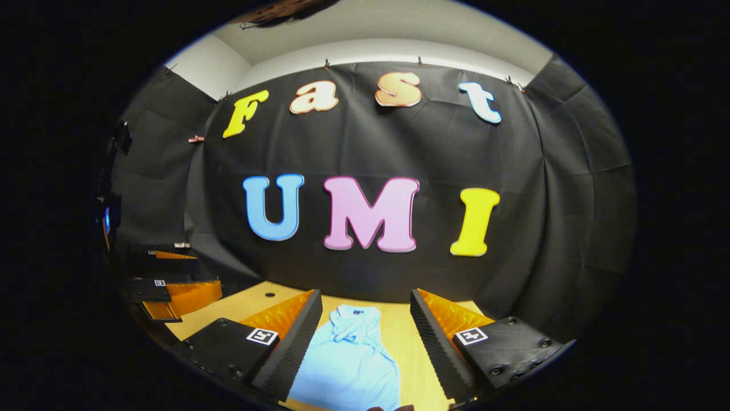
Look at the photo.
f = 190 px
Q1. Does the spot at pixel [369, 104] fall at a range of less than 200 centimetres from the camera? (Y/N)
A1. Y

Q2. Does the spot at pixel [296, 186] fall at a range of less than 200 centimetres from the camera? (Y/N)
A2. Y

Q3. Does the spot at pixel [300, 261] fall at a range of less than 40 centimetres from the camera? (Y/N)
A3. N

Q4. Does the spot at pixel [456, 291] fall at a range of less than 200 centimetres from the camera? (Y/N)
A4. Y

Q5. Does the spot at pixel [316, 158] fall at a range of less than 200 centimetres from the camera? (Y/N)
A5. Y

